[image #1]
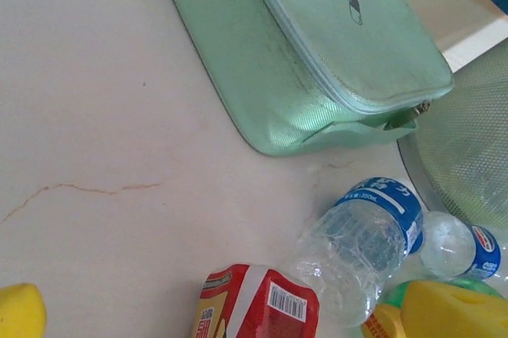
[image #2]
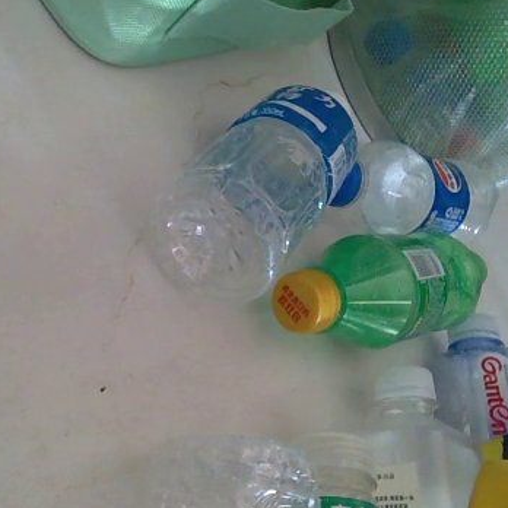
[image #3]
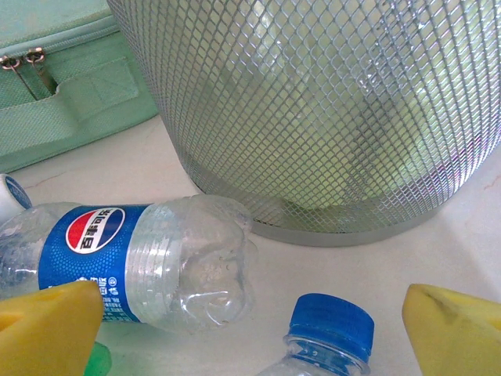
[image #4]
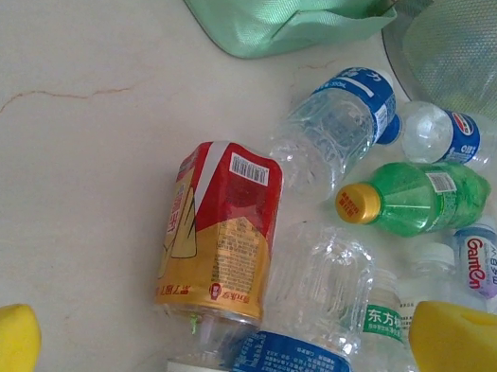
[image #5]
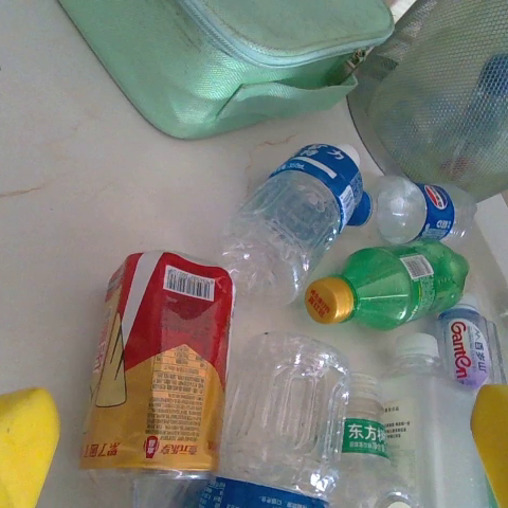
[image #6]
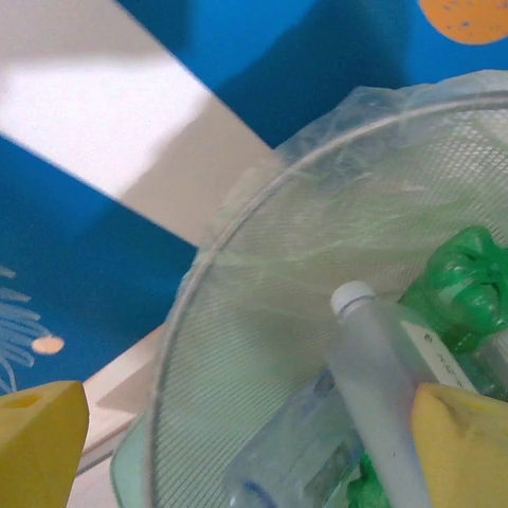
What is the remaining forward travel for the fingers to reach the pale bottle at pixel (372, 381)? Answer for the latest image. The along-axis distance from the fingertips to the pale bottle at pixel (372, 381) works out to 10.5 cm.
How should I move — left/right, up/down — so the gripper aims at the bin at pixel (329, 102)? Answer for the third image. To line the gripper up with the bin at pixel (329, 102), it should move 2.5 cm to the right and 5.2 cm up.
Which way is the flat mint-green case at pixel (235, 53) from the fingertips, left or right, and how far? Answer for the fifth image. To be in line with the flat mint-green case at pixel (235, 53), the fingertips should slide 1.5 cm to the left.
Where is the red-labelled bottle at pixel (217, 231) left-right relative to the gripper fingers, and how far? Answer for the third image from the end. Seen from the wrist camera, the red-labelled bottle at pixel (217, 231) is offset from the fingertips by 0.2 cm to the left.
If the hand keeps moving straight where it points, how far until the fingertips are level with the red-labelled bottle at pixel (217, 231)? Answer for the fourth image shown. The fingertips would draw even with the red-labelled bottle at pixel (217, 231) after a forward move of 8.7 cm.
